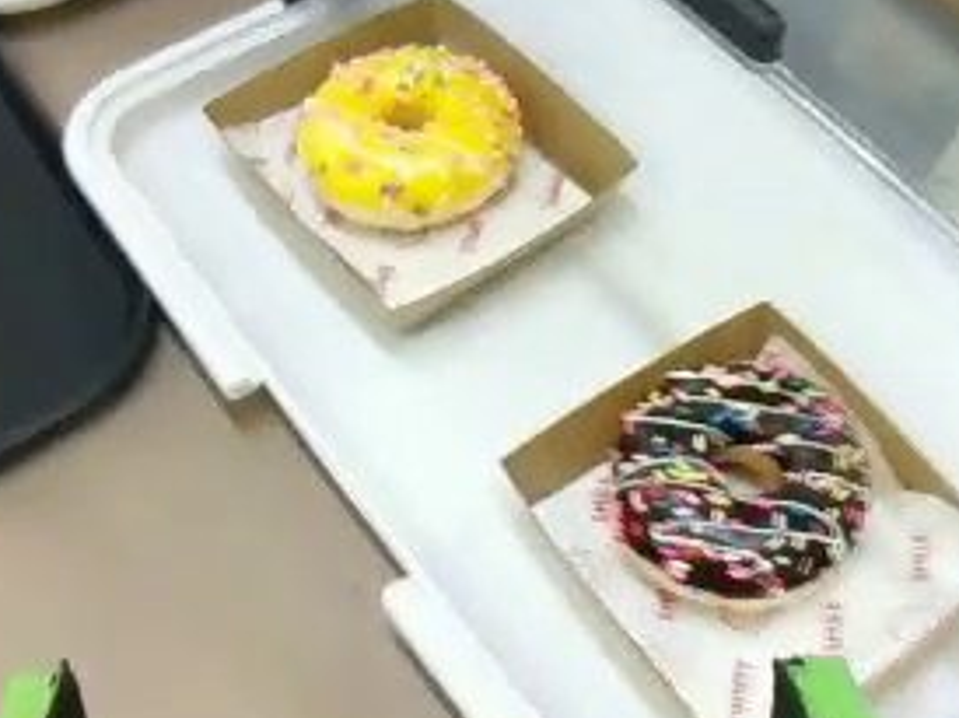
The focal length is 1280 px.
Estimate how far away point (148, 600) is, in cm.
45.8
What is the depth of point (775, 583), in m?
0.396
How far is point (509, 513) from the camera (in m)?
0.455
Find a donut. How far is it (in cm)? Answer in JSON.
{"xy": [743, 544], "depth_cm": 40.1}
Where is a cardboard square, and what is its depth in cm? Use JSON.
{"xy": [922, 565], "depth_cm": 39.9}
